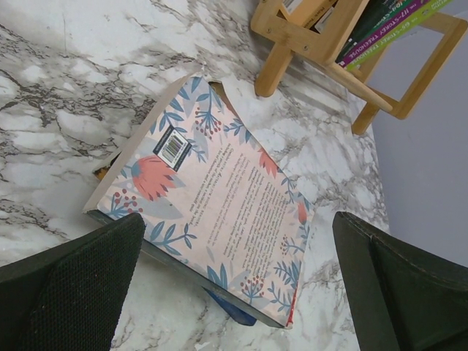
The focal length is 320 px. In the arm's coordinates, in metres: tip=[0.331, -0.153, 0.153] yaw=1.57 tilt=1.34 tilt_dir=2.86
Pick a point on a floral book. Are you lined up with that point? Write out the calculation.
Floral book: pixel (192, 175)
Going straight down, the gripper lands at: (96, 245)
Offset right in the picture ≈ 0.033 m
Offset up in the picture ≈ 0.048 m
Picture right, in the arm's axes = (cos(yaw), sin(yaw)) = (cos(1.57), sin(1.57)) = (0.001, 1.000)
Picture up, in the arm's axes = (-sin(yaw), cos(yaw)) = (-1.000, 0.001)
Move = offset right × picture right + offset up × picture up = 0.033 × (0.001, 1.000) + 0.048 × (-1.000, 0.001) = (-0.048, 0.033) m
Goal = tip + move = (0.331, -0.153) + (-0.048, 0.033) = (0.283, -0.120) m
Distance to move = √((-0.048)² + 0.033²) = 0.058 m
Lined up (within 0.02 m)? 0.058 ≥ 0.02, so no
